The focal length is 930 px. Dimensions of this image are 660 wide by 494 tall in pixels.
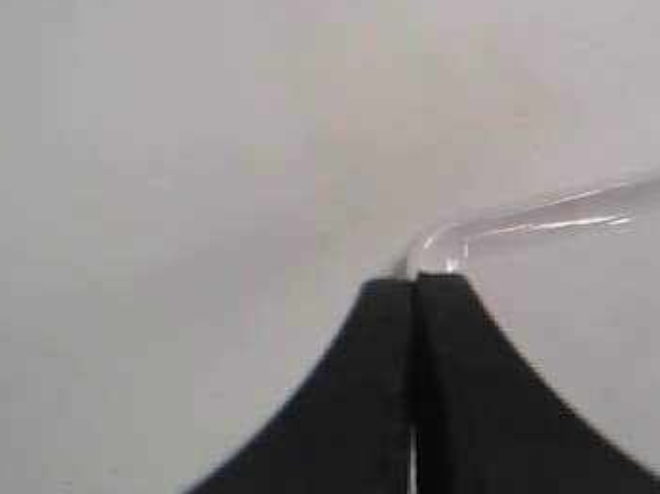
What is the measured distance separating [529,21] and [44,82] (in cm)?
26.9

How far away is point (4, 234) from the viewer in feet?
1.488

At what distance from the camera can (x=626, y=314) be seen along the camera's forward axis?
348mm

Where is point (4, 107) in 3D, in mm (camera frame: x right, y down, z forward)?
(-175, -76, 517)

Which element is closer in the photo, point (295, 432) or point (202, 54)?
point (295, 432)

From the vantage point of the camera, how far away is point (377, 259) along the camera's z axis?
15.53 inches

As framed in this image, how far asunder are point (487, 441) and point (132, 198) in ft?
1.280

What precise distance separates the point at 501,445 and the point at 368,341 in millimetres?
25

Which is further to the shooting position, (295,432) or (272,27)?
(272,27)

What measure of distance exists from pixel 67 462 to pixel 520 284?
0.599 feet

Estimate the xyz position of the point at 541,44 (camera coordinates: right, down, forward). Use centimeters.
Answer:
(10.9, -10.4, 47.1)

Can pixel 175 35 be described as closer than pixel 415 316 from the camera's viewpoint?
No

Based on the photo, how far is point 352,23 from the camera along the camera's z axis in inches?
20.34

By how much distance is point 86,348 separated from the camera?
0.400m

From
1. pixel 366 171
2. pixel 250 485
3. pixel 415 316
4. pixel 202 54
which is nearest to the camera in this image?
pixel 250 485

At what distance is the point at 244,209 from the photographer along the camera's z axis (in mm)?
431

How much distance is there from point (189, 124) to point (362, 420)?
1.349 ft

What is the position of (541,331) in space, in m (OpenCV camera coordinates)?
(0.079, 0.031, 0.351)

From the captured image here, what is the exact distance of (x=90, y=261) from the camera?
1.413 feet

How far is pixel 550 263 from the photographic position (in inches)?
14.67

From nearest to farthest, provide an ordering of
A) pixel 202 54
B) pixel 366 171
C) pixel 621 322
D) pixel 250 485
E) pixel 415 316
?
pixel 250 485 < pixel 415 316 < pixel 621 322 < pixel 366 171 < pixel 202 54

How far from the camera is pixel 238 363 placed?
1.240 ft

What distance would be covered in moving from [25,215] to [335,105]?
156 mm
